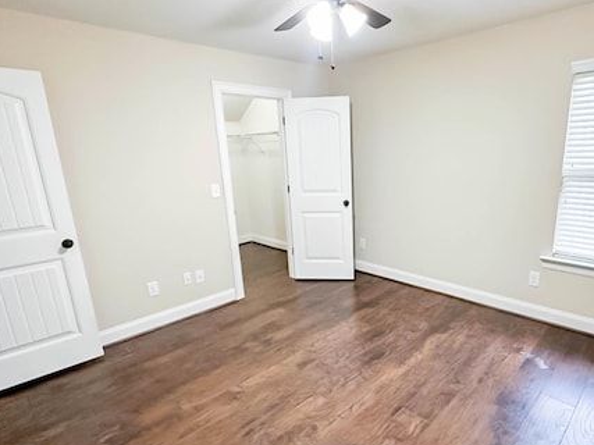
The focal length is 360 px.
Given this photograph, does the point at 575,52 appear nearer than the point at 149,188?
Yes

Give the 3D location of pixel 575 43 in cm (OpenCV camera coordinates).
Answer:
(199, -127, 235)

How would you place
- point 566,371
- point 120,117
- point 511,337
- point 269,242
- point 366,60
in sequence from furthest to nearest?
point 269,242
point 366,60
point 120,117
point 511,337
point 566,371

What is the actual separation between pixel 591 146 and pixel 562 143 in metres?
0.19

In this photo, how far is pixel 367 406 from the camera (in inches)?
80.4

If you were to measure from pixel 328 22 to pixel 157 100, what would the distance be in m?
1.82

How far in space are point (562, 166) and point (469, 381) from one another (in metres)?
1.78

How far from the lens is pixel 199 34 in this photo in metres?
3.11

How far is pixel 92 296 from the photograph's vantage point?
3.07 meters

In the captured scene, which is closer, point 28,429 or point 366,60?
point 28,429

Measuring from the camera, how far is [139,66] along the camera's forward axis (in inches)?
124

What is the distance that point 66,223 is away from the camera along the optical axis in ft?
9.19

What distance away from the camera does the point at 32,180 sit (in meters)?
2.67

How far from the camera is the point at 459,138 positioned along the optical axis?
3.15m

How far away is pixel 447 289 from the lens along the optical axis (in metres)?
3.45

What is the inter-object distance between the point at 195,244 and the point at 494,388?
2.79 metres

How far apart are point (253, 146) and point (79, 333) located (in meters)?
3.65

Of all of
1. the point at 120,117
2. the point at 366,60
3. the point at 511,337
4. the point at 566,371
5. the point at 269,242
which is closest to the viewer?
the point at 566,371

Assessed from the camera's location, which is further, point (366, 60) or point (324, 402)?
point (366, 60)

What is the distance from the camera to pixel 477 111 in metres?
2.98

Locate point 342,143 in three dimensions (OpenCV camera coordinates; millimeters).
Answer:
(534, -840, 3910)

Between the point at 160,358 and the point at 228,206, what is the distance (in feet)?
4.99

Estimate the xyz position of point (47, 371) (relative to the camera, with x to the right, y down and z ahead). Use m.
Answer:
(-1.71, 1.07, 2.77)
